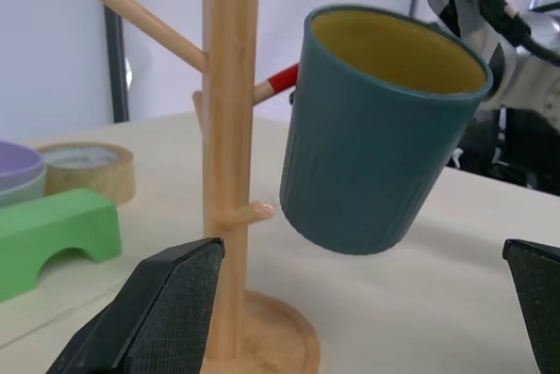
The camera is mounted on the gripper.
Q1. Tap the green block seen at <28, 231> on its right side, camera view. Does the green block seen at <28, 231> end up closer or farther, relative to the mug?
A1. farther

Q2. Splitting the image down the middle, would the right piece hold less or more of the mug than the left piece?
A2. more

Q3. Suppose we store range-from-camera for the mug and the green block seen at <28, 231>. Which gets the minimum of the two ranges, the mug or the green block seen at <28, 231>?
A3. the mug

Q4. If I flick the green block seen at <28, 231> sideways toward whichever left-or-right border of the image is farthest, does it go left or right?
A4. right

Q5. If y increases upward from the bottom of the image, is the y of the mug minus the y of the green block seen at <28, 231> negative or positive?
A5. positive

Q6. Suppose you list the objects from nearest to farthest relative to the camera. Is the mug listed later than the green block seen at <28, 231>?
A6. no

